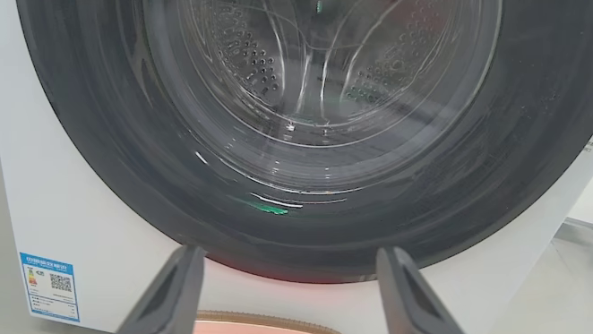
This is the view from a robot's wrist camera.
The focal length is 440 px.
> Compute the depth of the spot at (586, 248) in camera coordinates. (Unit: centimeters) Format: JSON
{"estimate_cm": 115.9}
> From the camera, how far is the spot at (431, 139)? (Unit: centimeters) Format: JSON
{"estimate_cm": 41.9}
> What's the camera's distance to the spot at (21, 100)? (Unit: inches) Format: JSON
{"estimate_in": 16.5}
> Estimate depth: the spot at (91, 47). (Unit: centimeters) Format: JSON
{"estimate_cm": 38.1}
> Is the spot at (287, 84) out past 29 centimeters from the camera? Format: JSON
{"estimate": true}
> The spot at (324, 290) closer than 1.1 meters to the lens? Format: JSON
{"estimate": true}
